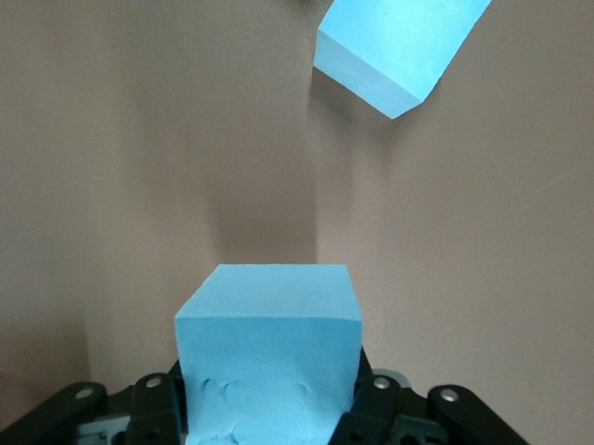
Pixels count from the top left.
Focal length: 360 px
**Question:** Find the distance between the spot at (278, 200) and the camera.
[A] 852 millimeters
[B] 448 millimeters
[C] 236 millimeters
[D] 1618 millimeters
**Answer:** [C] 236 millimeters

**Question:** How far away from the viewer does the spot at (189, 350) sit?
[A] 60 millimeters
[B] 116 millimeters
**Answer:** [B] 116 millimeters

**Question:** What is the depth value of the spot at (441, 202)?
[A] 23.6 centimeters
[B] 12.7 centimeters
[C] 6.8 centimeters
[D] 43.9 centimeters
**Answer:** [A] 23.6 centimeters

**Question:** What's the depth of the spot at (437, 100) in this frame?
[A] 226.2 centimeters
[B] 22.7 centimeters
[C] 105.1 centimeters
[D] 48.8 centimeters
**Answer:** [B] 22.7 centimeters

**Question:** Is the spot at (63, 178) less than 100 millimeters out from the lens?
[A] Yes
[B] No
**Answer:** [B] No

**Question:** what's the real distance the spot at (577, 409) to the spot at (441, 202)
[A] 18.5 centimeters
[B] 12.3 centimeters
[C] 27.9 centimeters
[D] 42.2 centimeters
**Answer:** [A] 18.5 centimeters

